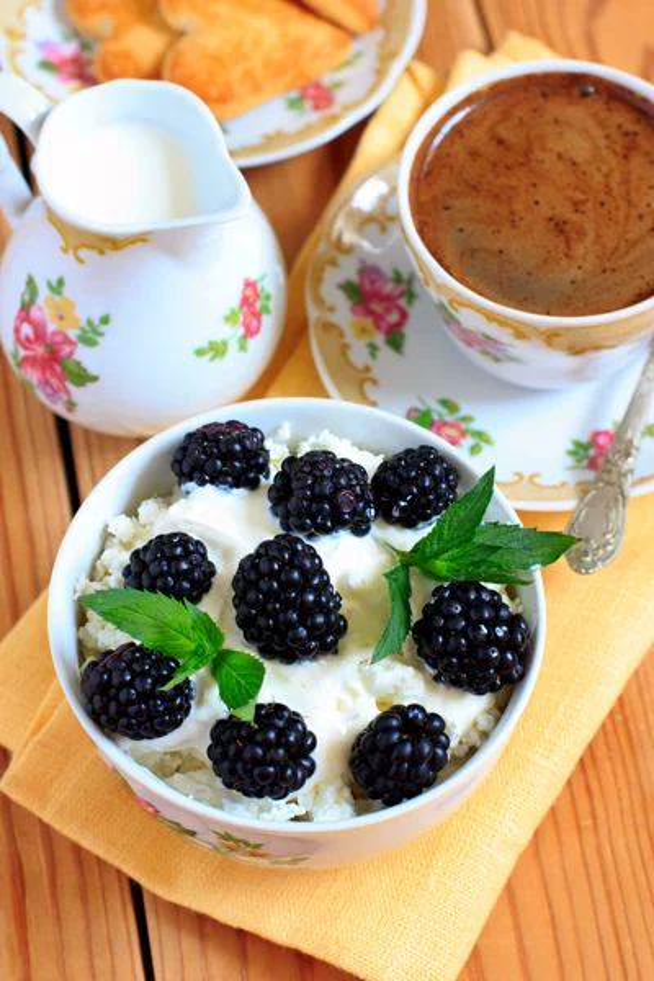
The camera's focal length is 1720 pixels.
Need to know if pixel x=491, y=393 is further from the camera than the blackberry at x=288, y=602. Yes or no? Yes.
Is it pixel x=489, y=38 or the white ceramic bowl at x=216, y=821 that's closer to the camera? white ceramic bowl at x=216, y=821
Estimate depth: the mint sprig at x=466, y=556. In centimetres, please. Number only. 41.6
